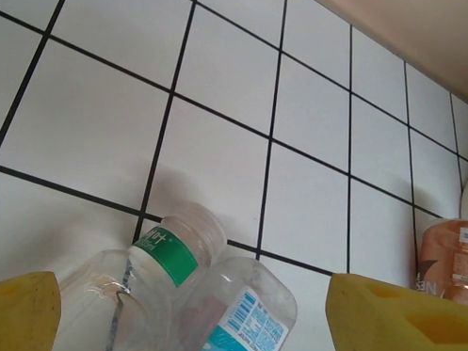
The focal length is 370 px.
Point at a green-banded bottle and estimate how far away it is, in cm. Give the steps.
Location: (170, 257)
Edges: (85, 262), (172, 314)
Apparent span = √((172 − 85)² + (314 − 262)²) = 101 px
Physical span ≈ 5.5 cm
Depth = focal length × physical span ÷ apparent span = 370 × 5.5 ÷ 101 = 20.1 cm
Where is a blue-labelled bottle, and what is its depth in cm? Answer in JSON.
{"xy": [241, 327], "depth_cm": 20.2}
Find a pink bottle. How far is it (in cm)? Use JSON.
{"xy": [453, 262], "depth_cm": 33.2}
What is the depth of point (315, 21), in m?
0.415
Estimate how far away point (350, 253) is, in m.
0.337
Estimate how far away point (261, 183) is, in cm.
31.1
